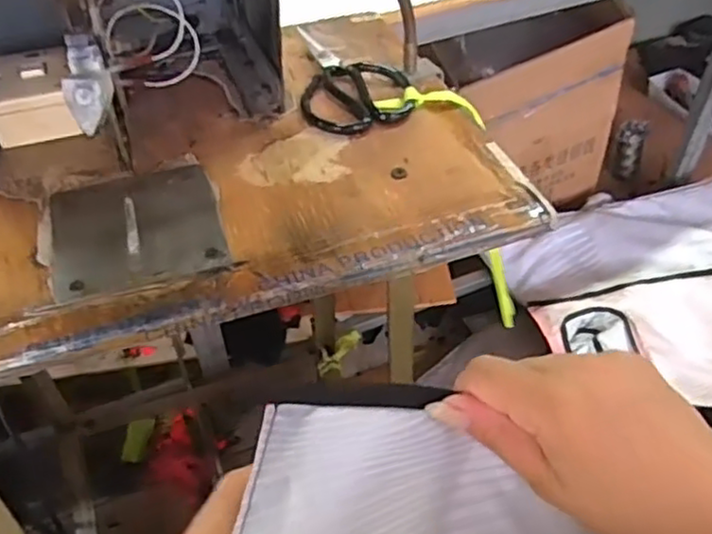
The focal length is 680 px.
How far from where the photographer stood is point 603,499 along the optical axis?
26.7 cm

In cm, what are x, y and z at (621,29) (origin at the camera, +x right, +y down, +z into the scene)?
(44.5, -39.6, 116.6)

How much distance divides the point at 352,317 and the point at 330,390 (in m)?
0.141

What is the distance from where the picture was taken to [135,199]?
553 mm

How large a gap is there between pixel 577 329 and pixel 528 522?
850 millimetres

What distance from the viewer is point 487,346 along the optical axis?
1.267 metres

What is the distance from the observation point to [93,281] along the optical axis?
0.488 m

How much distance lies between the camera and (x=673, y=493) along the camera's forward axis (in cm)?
26.2

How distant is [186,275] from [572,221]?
964 mm

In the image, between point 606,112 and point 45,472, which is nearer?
point 45,472

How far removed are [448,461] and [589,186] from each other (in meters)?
1.168

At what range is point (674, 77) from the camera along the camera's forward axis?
1662 millimetres

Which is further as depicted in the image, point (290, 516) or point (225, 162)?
point (225, 162)

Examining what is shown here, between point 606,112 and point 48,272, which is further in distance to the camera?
point 606,112

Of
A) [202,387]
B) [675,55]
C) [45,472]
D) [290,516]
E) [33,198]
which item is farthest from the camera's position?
[675,55]

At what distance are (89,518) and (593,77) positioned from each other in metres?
1.081

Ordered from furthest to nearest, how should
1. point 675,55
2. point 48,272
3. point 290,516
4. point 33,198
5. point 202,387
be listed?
point 675,55 → point 202,387 → point 33,198 → point 48,272 → point 290,516

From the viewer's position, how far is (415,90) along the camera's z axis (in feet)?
2.123

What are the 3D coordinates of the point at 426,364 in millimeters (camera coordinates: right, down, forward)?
(145, 200, 1378)

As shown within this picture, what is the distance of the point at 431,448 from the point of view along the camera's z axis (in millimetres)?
302

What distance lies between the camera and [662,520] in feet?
0.860

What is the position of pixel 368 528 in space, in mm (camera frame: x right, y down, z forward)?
(5, 112, 282)

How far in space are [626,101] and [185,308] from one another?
1.426 meters
